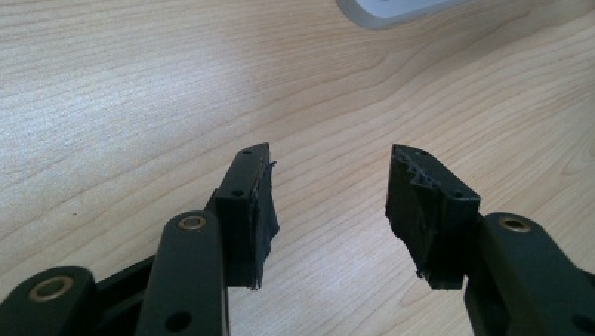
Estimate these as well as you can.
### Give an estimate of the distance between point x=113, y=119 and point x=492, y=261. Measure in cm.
13.0 centimeters

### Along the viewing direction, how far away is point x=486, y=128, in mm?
214 millimeters

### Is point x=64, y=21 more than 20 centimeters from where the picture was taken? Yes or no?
No

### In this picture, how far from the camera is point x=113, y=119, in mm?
122 millimeters

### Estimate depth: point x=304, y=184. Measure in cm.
15.5 centimeters

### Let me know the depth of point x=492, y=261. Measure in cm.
6.5 centimeters

